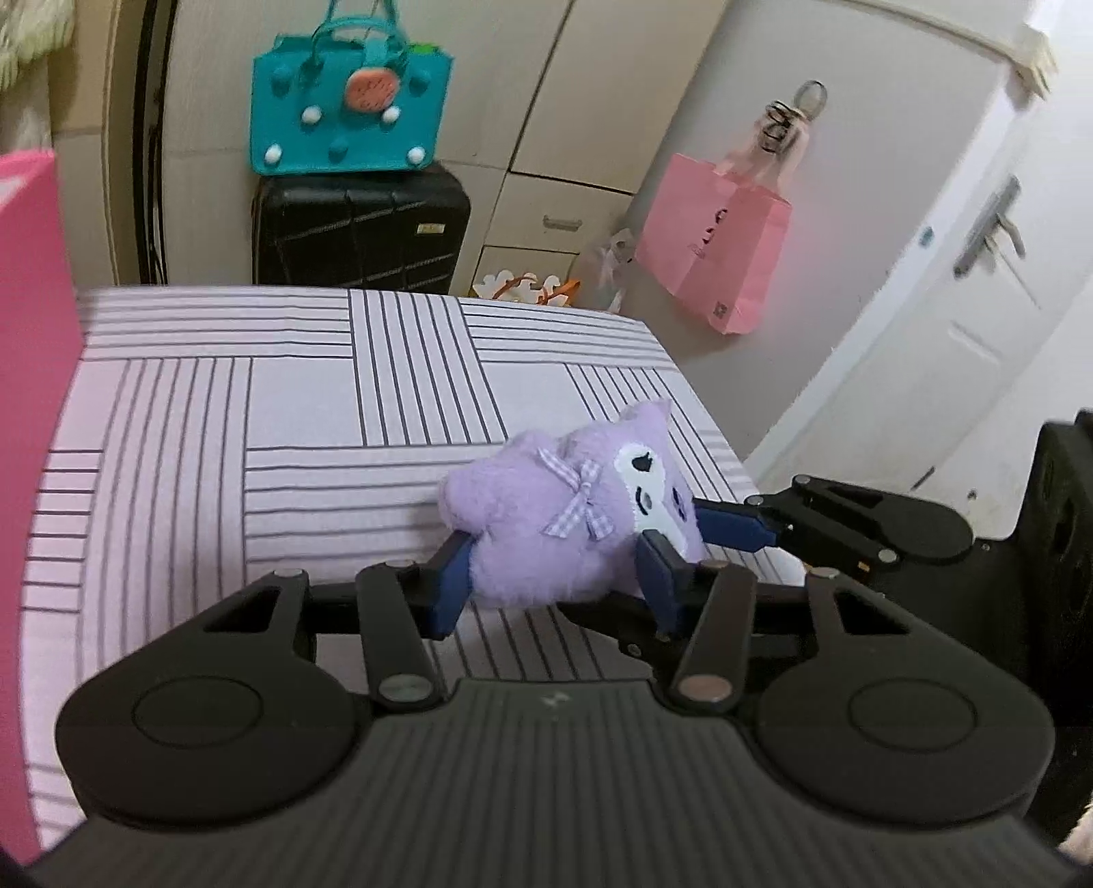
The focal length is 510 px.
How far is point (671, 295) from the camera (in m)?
1.06
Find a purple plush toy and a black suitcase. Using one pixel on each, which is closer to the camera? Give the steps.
Purple plush toy: at (547, 520), depth: about 15.3 cm
Black suitcase: at (363, 233), depth: about 71.8 cm
Comparison: 15.3 < 71.8
Answer: purple plush toy
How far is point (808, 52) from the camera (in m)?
0.69
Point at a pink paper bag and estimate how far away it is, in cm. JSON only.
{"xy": [718, 253], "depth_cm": 85.5}
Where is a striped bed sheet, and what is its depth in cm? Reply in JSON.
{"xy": [274, 410], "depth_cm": 21.2}
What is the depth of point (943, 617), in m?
0.12
